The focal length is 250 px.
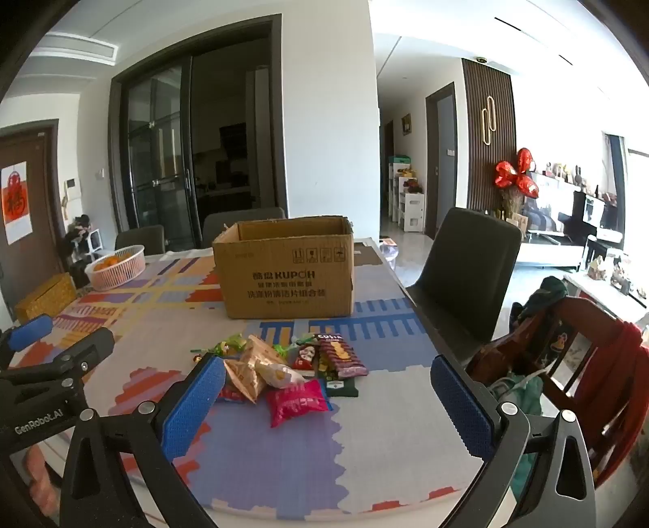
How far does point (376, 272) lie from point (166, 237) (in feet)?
6.26

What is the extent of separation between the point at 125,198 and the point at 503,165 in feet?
11.78

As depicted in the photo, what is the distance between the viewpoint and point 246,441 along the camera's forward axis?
8.85 inches

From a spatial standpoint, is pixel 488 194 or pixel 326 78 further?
pixel 488 194

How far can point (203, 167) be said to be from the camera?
10.031 ft

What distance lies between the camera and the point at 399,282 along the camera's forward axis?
55.6 cm

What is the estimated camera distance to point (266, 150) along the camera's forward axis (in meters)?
1.53

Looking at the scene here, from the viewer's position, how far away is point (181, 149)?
144.1 cm

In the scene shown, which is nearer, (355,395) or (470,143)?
(355,395)

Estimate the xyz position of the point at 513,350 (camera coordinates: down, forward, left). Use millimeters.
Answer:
(151, 414, -398)

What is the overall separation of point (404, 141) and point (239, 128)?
2828 millimetres

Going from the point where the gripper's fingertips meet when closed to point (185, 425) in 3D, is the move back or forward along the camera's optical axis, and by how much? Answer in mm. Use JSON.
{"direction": "back", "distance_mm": 64}

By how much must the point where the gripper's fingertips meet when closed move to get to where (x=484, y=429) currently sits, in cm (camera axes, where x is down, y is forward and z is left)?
(1.1, -7.2, -4.8)

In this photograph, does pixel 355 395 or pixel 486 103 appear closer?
pixel 355 395

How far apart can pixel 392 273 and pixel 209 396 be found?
0.56 meters

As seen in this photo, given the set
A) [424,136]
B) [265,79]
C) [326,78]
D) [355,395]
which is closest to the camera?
[355,395]

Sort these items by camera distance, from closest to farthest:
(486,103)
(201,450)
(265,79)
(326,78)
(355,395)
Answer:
(201,450), (355,395), (326,78), (265,79), (486,103)

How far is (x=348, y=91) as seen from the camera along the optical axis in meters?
1.24

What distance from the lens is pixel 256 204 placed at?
1790mm

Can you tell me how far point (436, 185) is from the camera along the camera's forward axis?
3261 millimetres

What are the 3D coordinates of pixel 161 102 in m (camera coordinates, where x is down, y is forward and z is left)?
(-1.382, 1.251, 1.308)

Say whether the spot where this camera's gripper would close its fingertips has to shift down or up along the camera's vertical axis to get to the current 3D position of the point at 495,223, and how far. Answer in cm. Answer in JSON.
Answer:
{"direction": "up", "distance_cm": 21.0}

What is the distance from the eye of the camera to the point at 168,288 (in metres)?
0.58

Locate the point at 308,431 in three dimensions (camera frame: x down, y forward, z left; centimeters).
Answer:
(16.8, 24.0, 2.2)

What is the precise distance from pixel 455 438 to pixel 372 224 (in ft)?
5.00

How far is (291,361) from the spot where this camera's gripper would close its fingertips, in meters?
0.23

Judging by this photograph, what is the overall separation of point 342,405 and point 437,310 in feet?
2.30
